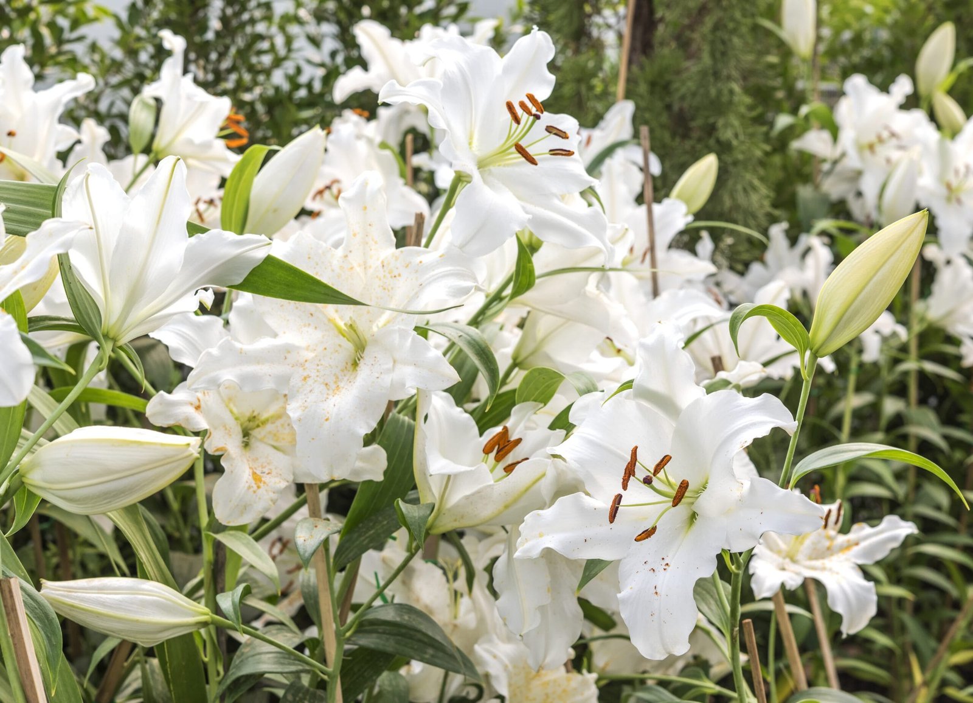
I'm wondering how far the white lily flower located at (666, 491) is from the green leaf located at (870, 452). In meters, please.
I'd say 0.14 meters.
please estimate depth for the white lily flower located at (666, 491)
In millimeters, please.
Around 939 millimeters.
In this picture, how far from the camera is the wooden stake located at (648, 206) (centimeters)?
Roughly 131 centimeters from the viewpoint.
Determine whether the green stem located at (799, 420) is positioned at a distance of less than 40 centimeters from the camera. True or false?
false
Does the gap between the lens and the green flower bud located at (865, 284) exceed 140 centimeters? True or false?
false
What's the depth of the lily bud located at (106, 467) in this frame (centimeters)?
Roughly 85 centimeters.
